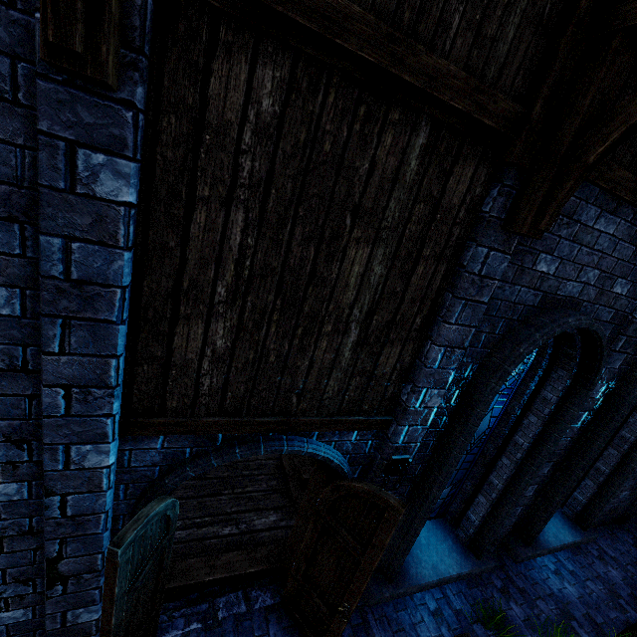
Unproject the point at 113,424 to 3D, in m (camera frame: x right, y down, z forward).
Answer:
(-1.48, 0.77, 2.30)

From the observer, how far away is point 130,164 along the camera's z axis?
171cm

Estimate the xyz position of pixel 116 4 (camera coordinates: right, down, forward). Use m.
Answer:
(-0.86, -1.34, 1.36)

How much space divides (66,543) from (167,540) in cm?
79

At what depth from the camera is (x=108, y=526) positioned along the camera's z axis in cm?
269

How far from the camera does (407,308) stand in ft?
9.58

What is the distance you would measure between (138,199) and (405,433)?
3.20m

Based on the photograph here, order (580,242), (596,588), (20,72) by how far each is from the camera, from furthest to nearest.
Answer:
(596,588) > (580,242) > (20,72)

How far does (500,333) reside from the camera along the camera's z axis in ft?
11.1

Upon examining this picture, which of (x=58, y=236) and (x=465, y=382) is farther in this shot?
(x=465, y=382)

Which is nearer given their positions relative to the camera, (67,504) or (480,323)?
(67,504)

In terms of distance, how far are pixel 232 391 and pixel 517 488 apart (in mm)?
4514

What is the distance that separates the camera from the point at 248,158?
200cm

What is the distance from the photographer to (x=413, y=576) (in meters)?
4.54

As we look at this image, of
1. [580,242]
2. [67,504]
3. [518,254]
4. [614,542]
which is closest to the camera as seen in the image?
[67,504]

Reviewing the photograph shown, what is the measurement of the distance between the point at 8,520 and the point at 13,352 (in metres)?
1.45

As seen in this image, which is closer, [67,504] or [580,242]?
[67,504]

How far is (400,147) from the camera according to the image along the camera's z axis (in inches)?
90.1

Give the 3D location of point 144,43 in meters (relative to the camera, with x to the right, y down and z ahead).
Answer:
(-0.84, -1.34, 1.55)

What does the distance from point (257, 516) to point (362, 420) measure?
3427 millimetres

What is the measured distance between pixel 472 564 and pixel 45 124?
6.95m

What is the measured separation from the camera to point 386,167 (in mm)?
2316

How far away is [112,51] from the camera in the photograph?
139cm
